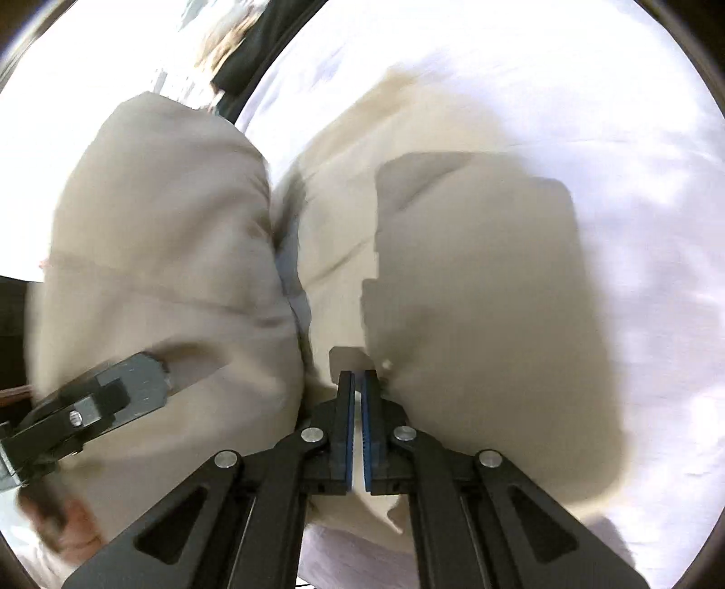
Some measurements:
**Question:** How far is point (260, 114) from where the picture was taken?
Options: 5.8 in | 8.2 in | 16.2 in | 11.5 in
**Answer:** 16.2 in

**Question:** Estimate the distance between the camera and point (277, 75).
Options: 9.0 in | 5.5 in | 14.8 in
**Answer:** 14.8 in

**Question:** How far is point (277, 75) away from point (260, 114)?
Options: 3.5 in | 5.6 in
**Answer:** 3.5 in

